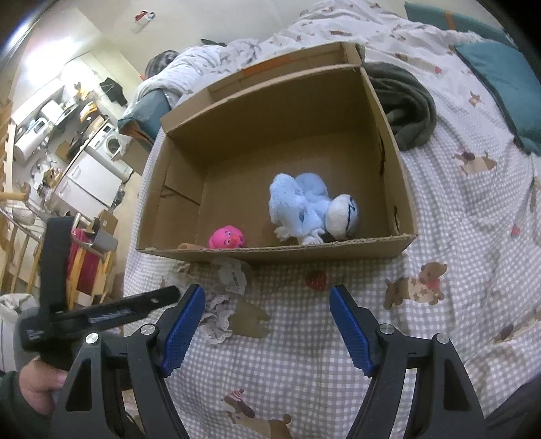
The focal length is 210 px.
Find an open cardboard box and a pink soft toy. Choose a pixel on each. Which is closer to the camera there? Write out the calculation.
Open cardboard box: at (277, 252), depth ~ 14.9 cm
Pink soft toy: at (227, 238), depth ~ 24.2 cm
Depths: 14.9 < 24.2
Answer: open cardboard box
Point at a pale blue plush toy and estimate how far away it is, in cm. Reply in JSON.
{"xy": [311, 209], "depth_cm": 18.5}
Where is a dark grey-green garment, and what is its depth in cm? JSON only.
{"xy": [409, 108], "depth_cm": 20.4}
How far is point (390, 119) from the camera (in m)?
0.22
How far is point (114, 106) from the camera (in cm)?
200.8
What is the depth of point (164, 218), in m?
0.26
